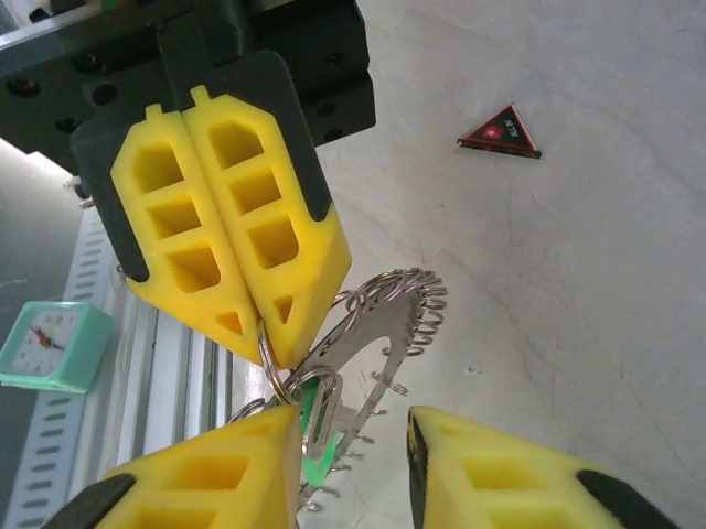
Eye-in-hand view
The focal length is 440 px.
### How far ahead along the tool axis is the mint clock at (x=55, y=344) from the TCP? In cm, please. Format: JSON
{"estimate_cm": 18.2}

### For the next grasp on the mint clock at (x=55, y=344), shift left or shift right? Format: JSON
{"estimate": "left"}

